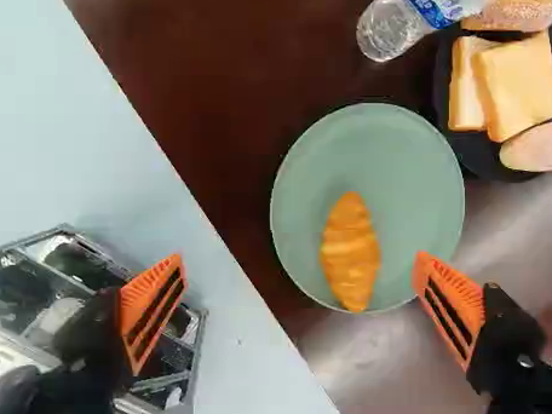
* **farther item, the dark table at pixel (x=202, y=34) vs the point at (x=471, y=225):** The point at (x=471, y=225).
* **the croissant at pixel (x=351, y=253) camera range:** 32.1 cm.
